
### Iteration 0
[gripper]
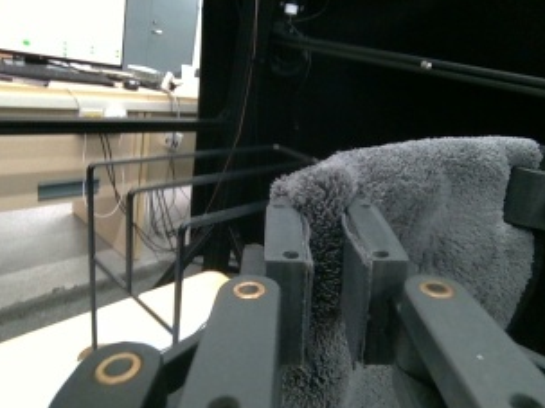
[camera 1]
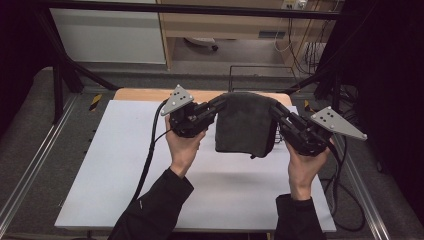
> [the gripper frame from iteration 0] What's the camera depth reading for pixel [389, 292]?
0.08 m
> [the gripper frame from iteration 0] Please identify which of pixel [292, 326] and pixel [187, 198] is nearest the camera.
pixel [292, 326]

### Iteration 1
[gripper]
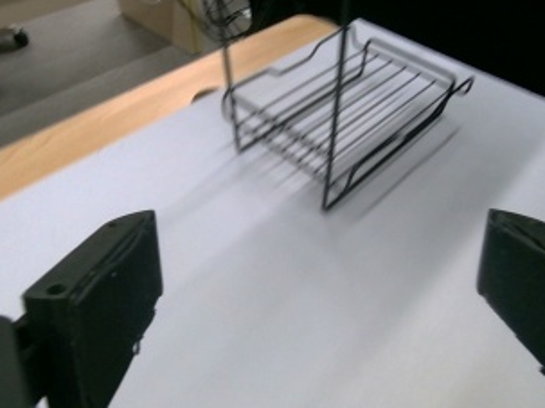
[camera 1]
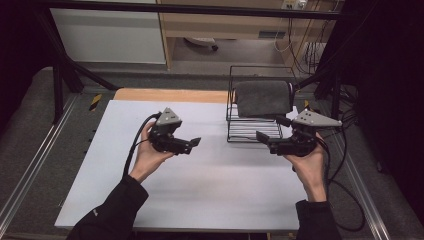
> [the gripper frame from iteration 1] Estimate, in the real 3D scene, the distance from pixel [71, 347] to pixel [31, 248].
0.28 m
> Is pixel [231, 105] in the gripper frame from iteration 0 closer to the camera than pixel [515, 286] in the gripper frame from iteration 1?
no
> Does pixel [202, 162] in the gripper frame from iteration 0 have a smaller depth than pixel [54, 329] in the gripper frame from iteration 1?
no
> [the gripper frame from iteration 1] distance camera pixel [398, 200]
0.33 m
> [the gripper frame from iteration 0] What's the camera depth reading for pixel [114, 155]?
1.46 m
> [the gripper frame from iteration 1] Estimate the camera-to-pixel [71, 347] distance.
0.06 m
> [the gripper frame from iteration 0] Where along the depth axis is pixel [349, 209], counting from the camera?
0.11 m
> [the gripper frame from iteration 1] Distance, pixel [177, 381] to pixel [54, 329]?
0.20 m
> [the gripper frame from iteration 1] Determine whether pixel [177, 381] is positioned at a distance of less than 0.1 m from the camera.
no
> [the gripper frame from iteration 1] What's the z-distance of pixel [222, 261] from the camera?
0.29 m
